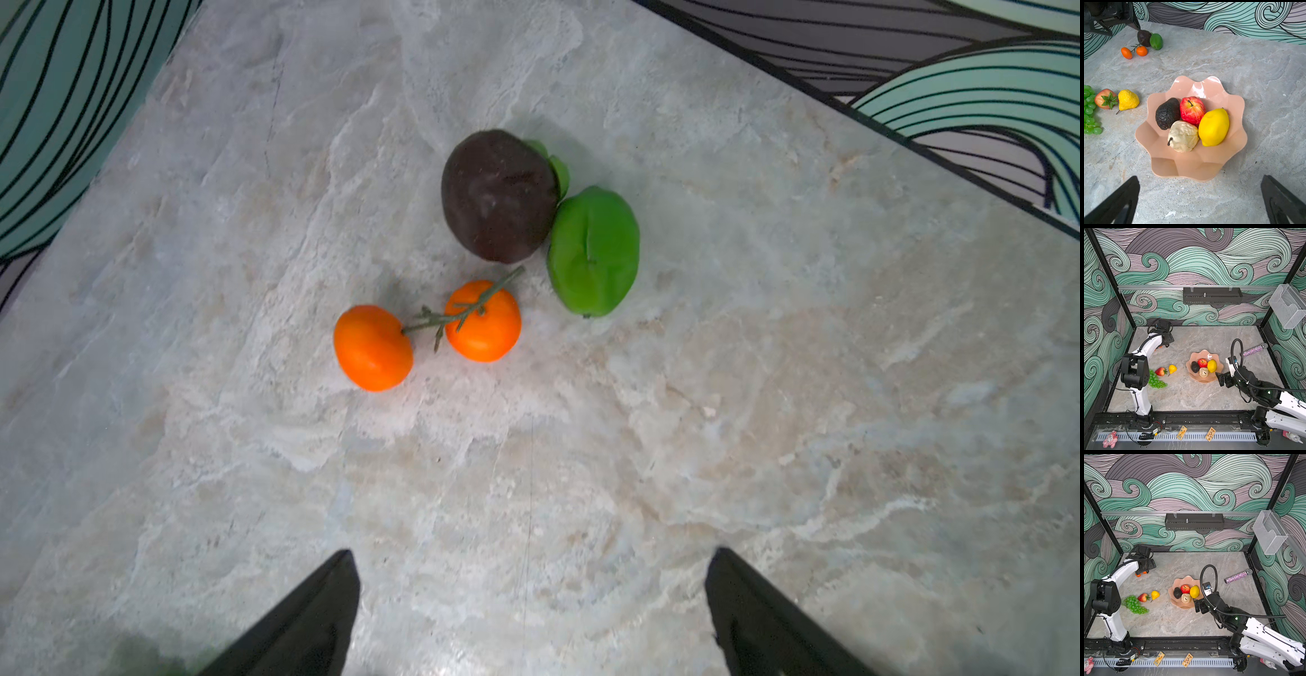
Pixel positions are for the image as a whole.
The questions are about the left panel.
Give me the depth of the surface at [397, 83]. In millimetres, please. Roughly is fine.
241 mm.
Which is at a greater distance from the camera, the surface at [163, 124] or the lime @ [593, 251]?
The surface at [163, 124].
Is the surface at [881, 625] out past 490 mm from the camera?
No.
